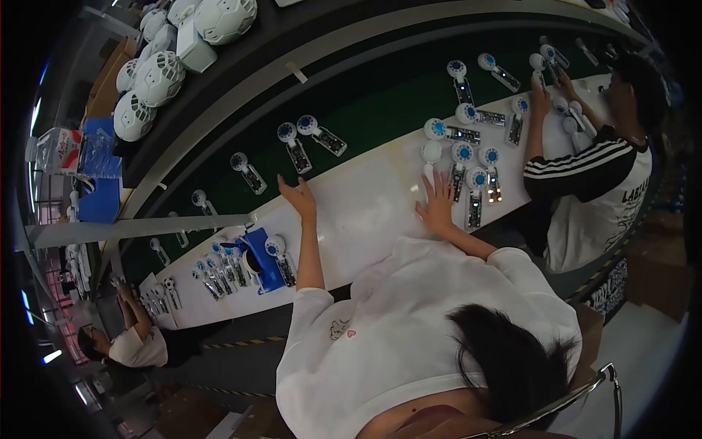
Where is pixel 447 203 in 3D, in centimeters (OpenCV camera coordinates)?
(22.5, -3.2, 54.5)

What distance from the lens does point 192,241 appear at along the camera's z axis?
2.484 feet

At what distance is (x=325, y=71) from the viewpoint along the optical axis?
24.56 inches

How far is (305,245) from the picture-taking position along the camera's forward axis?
522 mm

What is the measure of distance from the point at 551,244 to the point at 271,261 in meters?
0.931

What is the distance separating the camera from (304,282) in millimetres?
469

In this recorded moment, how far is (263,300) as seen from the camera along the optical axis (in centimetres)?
70.0

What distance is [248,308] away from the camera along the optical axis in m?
0.716

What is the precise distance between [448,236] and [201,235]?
88.6cm

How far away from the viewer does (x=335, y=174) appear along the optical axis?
2.147ft

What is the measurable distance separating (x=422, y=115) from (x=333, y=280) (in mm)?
565

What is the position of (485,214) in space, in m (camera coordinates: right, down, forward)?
(0.354, -0.004, 0.563)

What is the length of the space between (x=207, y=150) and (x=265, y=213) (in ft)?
1.258

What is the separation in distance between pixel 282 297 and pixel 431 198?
1.864 ft

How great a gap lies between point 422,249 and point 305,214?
29.3cm

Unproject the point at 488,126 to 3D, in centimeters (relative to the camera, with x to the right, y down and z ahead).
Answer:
(37.8, -26.1, 54.4)

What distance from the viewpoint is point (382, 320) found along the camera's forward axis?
255mm

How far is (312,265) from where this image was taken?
19.81 inches
